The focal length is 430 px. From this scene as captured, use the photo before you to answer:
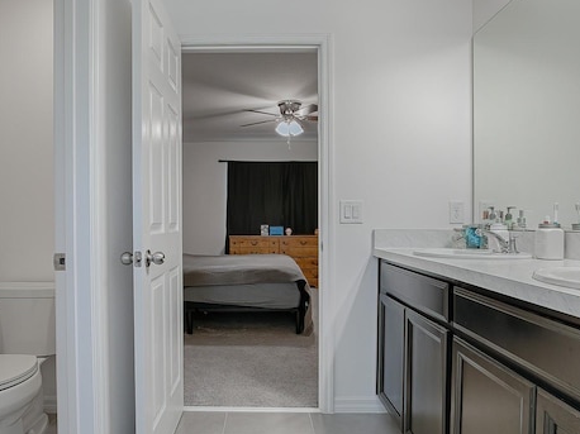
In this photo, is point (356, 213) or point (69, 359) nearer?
point (69, 359)

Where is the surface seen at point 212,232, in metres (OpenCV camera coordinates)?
(-1.29, 0.25, 7.03)

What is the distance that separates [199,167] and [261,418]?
17.4 feet

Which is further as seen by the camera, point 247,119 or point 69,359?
point 247,119

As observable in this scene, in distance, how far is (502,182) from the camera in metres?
2.21

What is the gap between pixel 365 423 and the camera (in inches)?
86.7

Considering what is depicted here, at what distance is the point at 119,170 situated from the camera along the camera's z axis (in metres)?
1.67

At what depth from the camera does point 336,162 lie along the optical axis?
92.2 inches

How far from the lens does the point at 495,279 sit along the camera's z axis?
1.17 meters

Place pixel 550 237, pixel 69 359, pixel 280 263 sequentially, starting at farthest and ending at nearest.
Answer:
pixel 280 263 → pixel 550 237 → pixel 69 359

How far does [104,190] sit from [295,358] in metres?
2.18

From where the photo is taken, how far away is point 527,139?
2070 millimetres

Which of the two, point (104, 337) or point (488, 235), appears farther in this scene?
point (488, 235)

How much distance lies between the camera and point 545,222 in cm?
181

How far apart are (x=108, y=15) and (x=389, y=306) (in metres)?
1.73

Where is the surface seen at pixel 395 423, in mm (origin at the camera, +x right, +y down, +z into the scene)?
(511, 1010, 2132)

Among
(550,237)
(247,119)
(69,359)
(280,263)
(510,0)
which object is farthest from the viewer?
(247,119)

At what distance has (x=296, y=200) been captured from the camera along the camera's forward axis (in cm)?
718

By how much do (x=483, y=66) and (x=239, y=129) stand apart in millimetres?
4378

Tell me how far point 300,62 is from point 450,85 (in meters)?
1.61

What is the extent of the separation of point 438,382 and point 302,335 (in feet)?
7.94

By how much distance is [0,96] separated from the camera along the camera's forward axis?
2.21 metres

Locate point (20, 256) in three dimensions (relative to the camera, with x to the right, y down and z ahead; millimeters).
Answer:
(-1448, 211, 2220)
